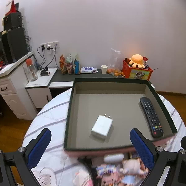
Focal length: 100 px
Find the true width of the white charger near x=102, y=127. Roughly is fine. 4cm.
Work out how far the white charger near x=102, y=127 is from the camera's viewpoint. Roughly is fine. 22cm.
Depth check: which is nearer the camera, the shallow dark-rimmed box near x=76, y=98 or the low dark cabinet near x=61, y=75? The shallow dark-rimmed box.
Distance, the white charger near x=102, y=127 to the low dark cabinet near x=61, y=75? Roughly is fine. 97cm.
